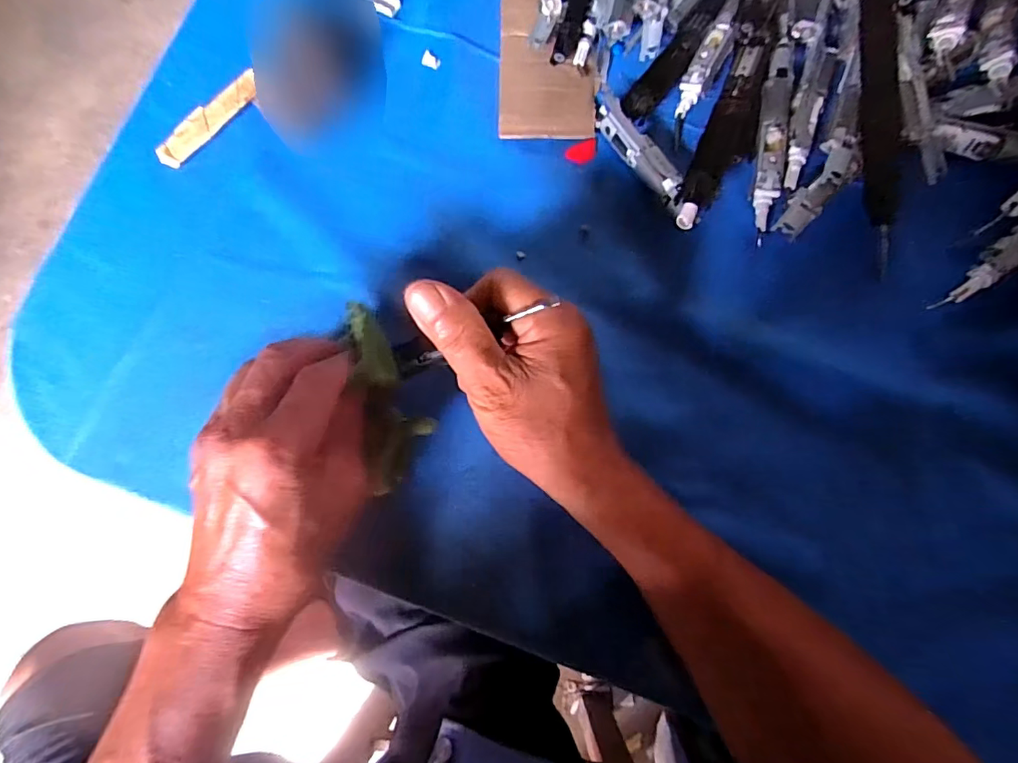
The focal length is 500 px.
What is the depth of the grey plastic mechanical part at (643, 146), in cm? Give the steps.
Edges: (596, 101), (677, 195)
Real size ≈ 8.3 cm
Apparent size = √((677 - 596)² + (195 - 101)²) = 124 px
Distance = focal length × real size / apparent size = 500 × 8.3 / 124 = 33.5 cm
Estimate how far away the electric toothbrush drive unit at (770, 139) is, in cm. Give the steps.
Edges: (781, 38), (761, 244)
Real size ≈ 13.6 cm
Apparent size = √((781 - 761)² + (244 - 38)²) = 207 px
Distance = focal length × real size / apparent size = 500 × 13.6 / 207 = 32.9 cm
